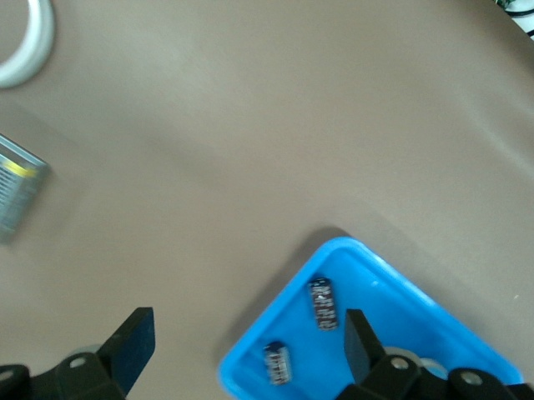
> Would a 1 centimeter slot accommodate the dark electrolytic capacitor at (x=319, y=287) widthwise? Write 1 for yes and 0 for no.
0
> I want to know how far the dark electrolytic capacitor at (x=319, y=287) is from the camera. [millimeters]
It's roughly 402 millimeters from the lens.
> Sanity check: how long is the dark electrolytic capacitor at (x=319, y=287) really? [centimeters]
6.7 centimeters end to end.
